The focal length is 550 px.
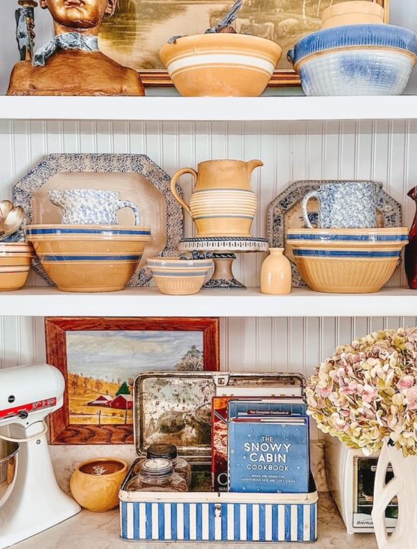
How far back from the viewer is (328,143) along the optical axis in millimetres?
1166

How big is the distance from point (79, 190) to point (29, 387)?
0.38 metres

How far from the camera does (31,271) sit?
1.18 metres

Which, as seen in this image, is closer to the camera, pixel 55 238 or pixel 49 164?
pixel 55 238

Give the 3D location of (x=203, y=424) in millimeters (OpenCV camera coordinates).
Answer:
(-10, 319, 1169)

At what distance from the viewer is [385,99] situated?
908 millimetres

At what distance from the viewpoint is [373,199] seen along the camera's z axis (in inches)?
39.8

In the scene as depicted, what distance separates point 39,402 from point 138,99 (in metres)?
0.59

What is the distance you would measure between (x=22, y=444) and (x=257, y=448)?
1.47 ft

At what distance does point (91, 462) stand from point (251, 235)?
0.58 meters

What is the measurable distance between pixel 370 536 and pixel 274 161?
75cm

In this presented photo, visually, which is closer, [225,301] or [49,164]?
[225,301]

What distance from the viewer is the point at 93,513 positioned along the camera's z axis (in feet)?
3.57

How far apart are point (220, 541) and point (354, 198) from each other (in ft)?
2.17

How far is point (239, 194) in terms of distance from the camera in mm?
1021

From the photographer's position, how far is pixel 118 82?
99 cm

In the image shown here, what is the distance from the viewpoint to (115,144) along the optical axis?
46.4 inches

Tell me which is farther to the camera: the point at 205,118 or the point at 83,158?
the point at 83,158

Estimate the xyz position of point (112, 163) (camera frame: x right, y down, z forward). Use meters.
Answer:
(-0.20, -0.24, 1.16)

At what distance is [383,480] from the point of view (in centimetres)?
89

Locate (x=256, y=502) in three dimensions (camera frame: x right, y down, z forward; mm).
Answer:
(86, 407, 981)
